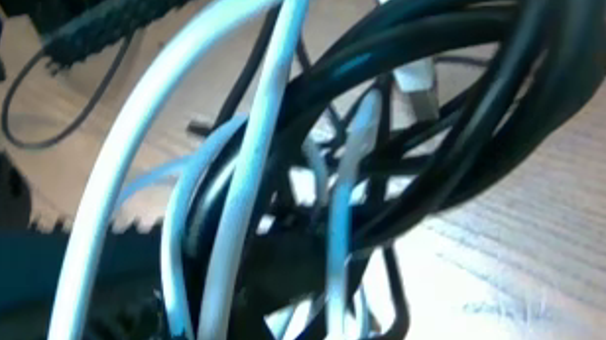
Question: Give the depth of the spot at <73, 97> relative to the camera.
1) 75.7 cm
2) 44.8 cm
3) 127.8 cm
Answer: 2

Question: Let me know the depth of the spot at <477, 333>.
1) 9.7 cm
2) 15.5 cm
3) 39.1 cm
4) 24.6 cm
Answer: 3

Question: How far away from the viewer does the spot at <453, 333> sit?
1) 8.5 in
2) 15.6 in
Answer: 2

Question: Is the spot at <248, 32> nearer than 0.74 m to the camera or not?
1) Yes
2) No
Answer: 1

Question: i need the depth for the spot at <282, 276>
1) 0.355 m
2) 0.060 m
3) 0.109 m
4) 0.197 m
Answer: 3

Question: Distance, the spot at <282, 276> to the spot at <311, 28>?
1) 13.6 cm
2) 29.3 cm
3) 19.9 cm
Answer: 2

